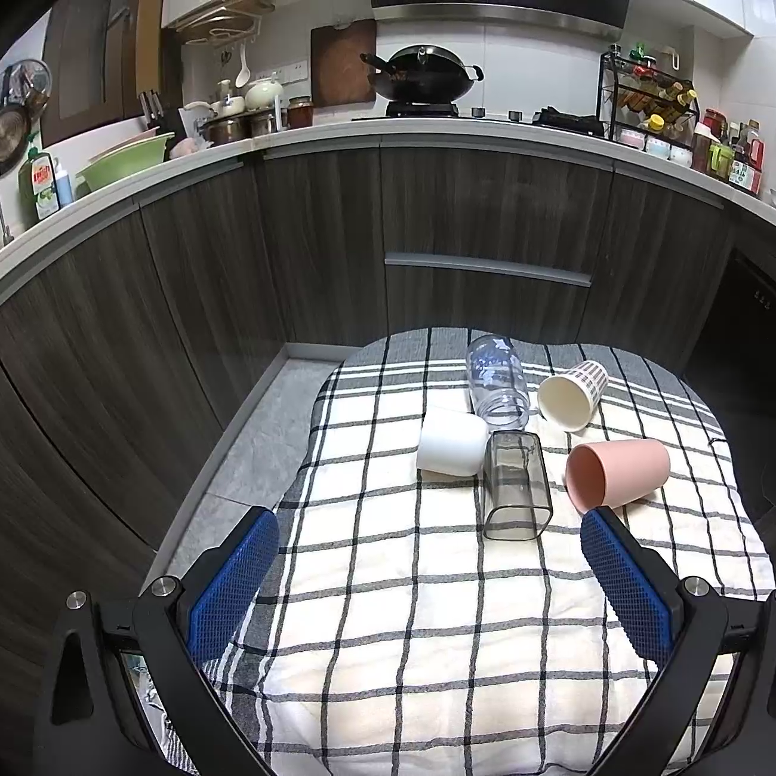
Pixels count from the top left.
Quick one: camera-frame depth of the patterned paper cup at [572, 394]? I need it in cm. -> About 40.7 cm from the camera.
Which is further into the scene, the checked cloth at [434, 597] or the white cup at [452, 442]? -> The more distant is the white cup.
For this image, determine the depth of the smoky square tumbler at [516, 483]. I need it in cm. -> The depth is 31.2 cm.
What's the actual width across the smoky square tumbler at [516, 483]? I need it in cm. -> About 5.9 cm, judging by the image.
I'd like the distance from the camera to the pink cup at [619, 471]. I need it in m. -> 0.311 m or so.
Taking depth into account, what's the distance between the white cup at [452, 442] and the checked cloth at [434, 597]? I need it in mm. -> approx 147 mm
